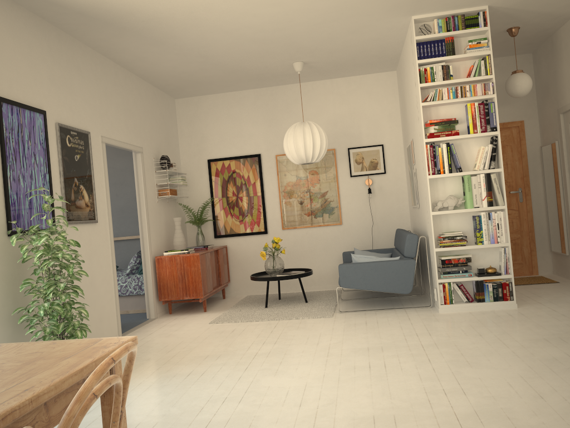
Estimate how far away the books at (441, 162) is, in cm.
489.0
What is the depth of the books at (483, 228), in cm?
485.6
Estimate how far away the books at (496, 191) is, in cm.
483.3
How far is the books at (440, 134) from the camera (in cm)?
489.1
